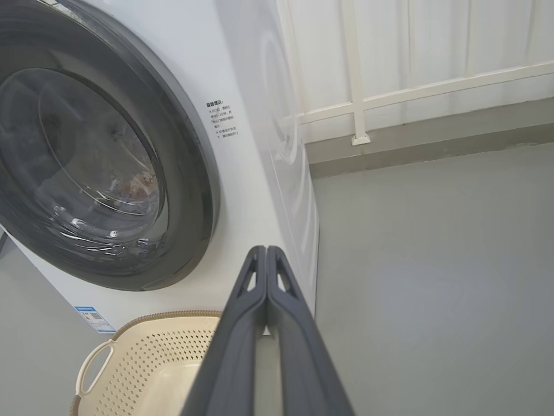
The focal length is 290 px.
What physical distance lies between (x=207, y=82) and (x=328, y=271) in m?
0.559

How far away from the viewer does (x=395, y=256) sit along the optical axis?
0.732 meters

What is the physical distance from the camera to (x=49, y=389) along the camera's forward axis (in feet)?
1.993

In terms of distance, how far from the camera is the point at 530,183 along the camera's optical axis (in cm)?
85.1

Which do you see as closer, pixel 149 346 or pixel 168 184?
pixel 168 184

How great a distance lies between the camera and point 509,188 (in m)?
0.859

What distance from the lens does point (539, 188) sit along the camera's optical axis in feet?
2.700

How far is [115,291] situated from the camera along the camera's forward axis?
0.567 meters

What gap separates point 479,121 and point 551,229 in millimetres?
571

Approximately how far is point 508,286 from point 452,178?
1.558ft

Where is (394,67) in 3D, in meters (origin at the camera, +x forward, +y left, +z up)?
(1.044, -0.424, 0.507)

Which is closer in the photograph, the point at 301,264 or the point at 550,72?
the point at 301,264

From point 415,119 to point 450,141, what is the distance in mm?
202

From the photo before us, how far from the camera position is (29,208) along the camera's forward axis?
47.6 cm

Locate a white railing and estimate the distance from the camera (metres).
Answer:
(436, 86), 1.030 metres

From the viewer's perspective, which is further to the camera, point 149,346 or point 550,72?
point 550,72

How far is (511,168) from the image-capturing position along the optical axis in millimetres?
937

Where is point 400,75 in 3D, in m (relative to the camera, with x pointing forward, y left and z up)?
(1.057, -0.449, 0.482)
